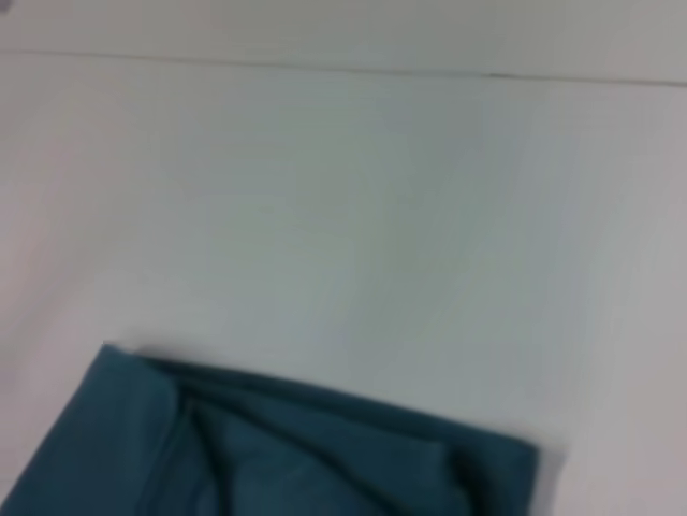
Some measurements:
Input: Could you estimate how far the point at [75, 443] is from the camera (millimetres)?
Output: That's 355 mm.
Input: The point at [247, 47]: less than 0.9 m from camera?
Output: Yes.
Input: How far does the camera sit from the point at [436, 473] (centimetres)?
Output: Maybe 27.8 cm.
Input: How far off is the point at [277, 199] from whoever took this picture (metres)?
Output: Approximately 0.406 m.
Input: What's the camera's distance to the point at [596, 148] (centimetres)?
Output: 33.6 cm, roughly.
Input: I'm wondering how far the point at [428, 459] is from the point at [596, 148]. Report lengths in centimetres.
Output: About 17.8 cm apart.
